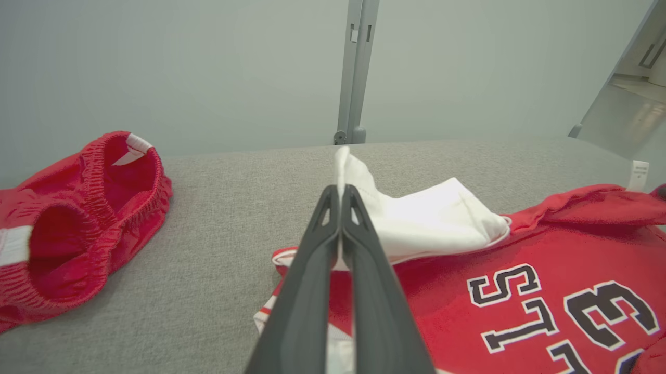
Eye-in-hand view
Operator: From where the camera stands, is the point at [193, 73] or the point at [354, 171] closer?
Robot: The point at [354, 171]
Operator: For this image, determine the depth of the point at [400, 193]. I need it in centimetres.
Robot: 28.2 cm
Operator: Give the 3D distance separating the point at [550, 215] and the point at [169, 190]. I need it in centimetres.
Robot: 36.5 cm
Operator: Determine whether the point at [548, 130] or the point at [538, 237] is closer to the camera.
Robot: The point at [538, 237]
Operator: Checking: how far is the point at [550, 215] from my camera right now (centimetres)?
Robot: 23.9 cm
